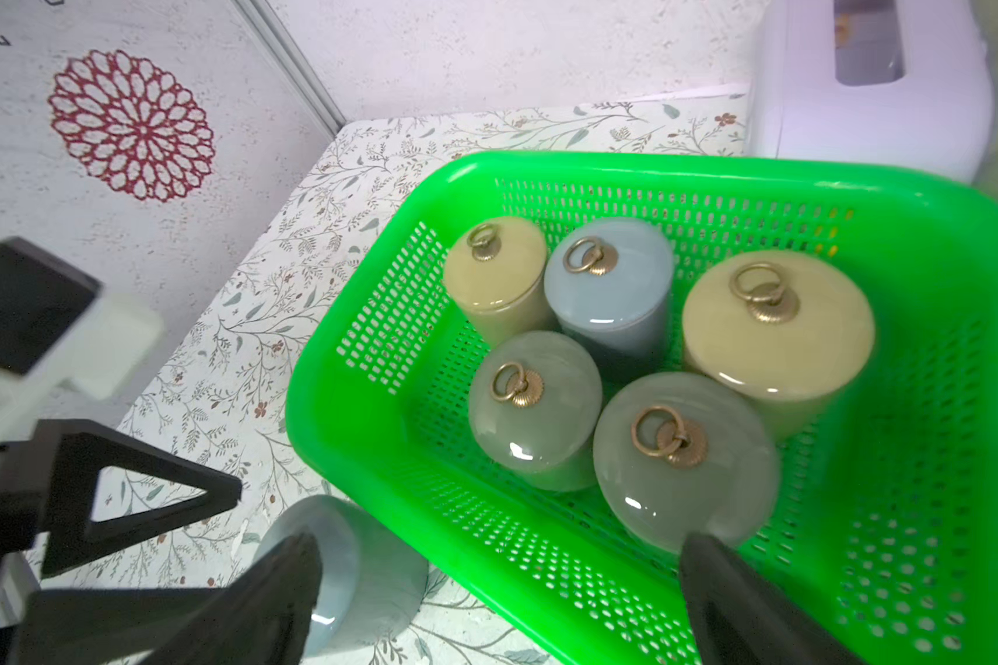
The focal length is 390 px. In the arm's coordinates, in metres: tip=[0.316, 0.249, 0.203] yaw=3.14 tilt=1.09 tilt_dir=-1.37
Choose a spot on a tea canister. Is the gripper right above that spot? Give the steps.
Tea canister: pixel (356, 575)
Spot straight below the gripper: (595, 591)
Error right in the image ≈ -0.129 m
Error up in the image ≈ 0.008 m
Image right, in the arm's axes = (cos(yaw), sin(yaw)) = (cos(3.14), sin(3.14)) = (-1.000, 0.002)
Image up, in the arm's axes = (-sin(yaw), cos(yaw)) = (-0.002, -1.000)
Move = error right × image right + error up × image up = -0.129 × (-1.000, 0.002) + 0.008 × (-0.002, -1.000) = (0.129, -0.008) m
Target = tip + move = (0.316, 0.249) + (0.129, -0.008) = (0.445, 0.241) m
Length of the move = √(0.129² + (-0.008)²) = 0.129 m
Lined up (within 0.02 m)? 0.129 ≥ 0.02, so no
